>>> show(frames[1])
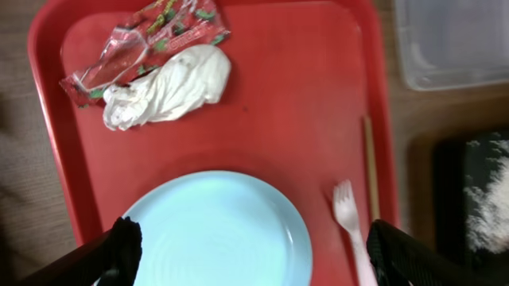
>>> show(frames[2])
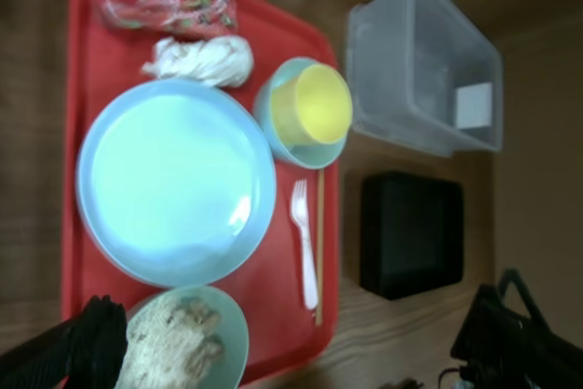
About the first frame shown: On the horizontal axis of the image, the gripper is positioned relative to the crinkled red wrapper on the right.
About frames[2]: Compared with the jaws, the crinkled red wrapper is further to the left in the image.
